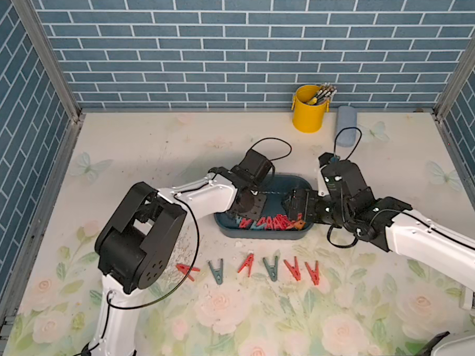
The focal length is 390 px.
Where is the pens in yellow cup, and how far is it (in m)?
(323, 95), 1.054 m
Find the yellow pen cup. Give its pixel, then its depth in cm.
(308, 116), 114.8 cm
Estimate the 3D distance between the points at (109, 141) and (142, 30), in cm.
34.5
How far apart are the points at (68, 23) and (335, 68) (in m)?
0.755
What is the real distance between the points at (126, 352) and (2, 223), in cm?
47.5
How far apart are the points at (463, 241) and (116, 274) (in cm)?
49.4
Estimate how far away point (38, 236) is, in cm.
98.1
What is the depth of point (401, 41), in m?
1.078
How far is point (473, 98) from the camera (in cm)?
111.6
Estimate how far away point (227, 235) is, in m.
0.956
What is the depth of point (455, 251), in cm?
51.7
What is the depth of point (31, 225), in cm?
102.6
